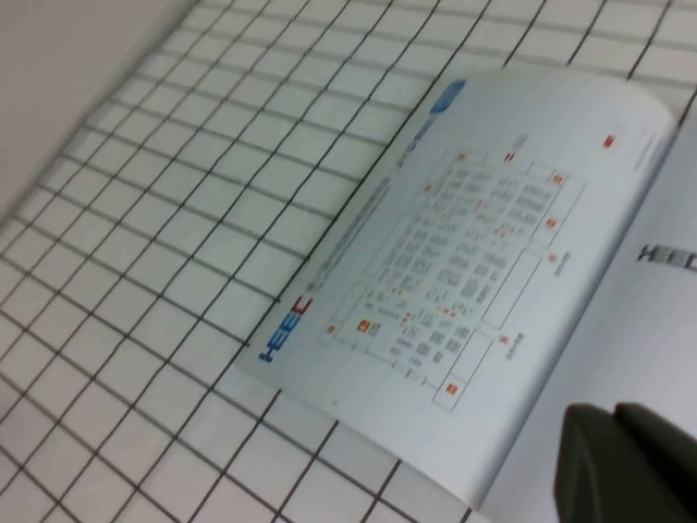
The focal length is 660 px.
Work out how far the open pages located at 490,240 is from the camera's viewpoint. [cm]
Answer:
~44.5 cm
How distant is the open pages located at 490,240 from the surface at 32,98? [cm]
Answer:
~53.7 cm
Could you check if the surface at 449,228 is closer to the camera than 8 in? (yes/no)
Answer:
no
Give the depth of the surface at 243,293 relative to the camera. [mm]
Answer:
~498 mm
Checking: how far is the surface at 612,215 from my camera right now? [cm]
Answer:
~42.9 cm
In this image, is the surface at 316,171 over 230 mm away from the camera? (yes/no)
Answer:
yes
